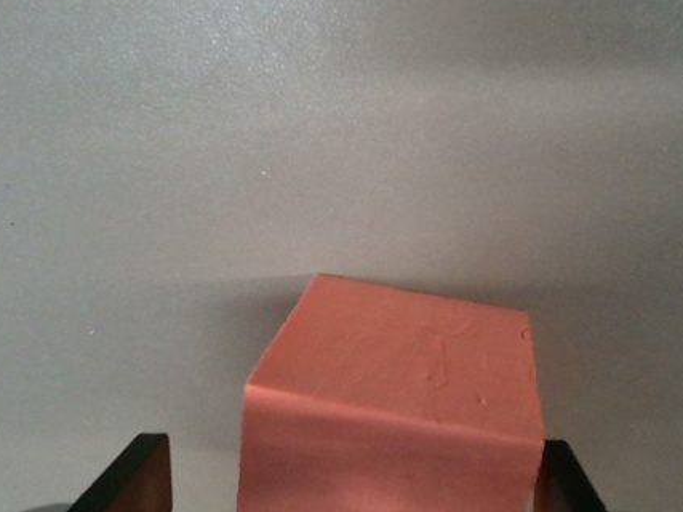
Query: From the wrist cam's point of view, where is the pink block relative to the gripper's aim, horizontally and vertically? Use a full sentence.
Result: In the wrist camera view, aligning the jaws with the pink block takes a move of 0.4 inches to the right and 1.1 inches up.
